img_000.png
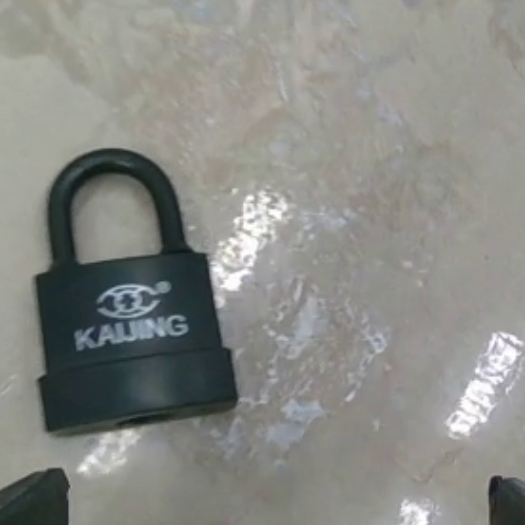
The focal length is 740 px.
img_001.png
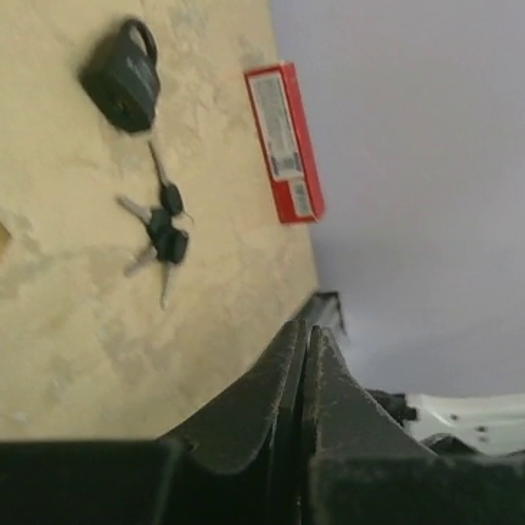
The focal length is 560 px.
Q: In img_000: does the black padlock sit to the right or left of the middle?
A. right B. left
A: B
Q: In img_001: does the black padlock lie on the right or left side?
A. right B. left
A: B
